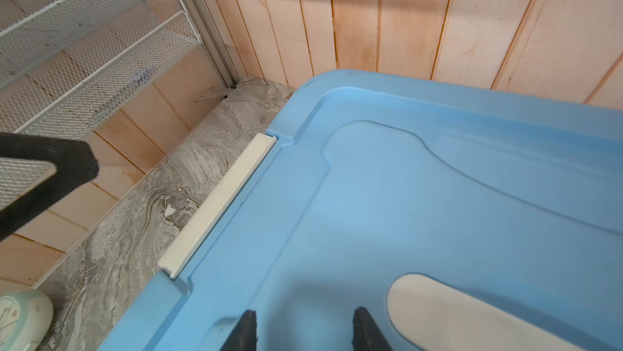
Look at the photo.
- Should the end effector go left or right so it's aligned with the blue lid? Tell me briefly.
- Right for the blue lid.
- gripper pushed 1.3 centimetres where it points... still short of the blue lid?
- Yep.
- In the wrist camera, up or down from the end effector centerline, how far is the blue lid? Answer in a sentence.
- It's 3.4 centimetres up.
